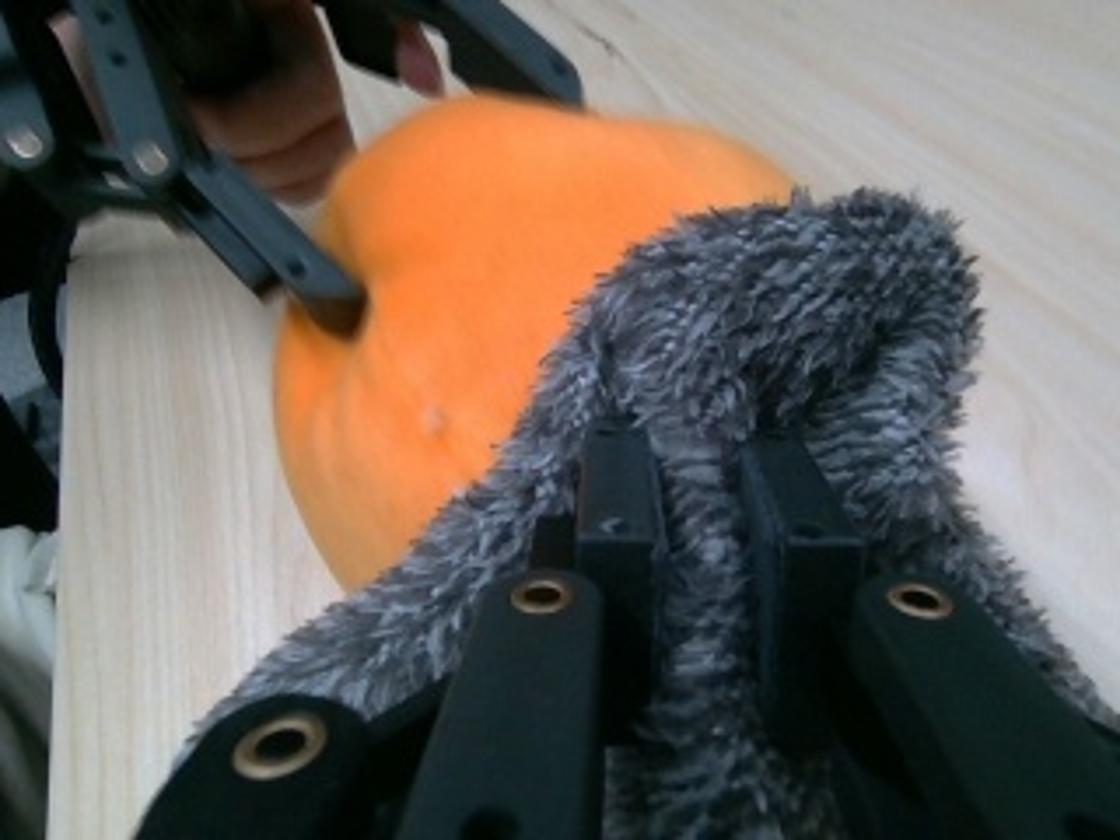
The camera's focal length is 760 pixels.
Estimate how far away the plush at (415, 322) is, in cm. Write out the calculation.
Real size ≈ 9.2 cm
Opposite edges: (282, 447), (633, 121)
Size in the image = √((633 − 282)² + (447 − 121)²) = 479 px
Distance from the camera = focal length × real size ÷ size in the image = 760 × 9.2 ÷ 479 = 14.6 cm
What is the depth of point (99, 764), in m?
0.18
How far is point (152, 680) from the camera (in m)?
0.19
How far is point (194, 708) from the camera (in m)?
0.18
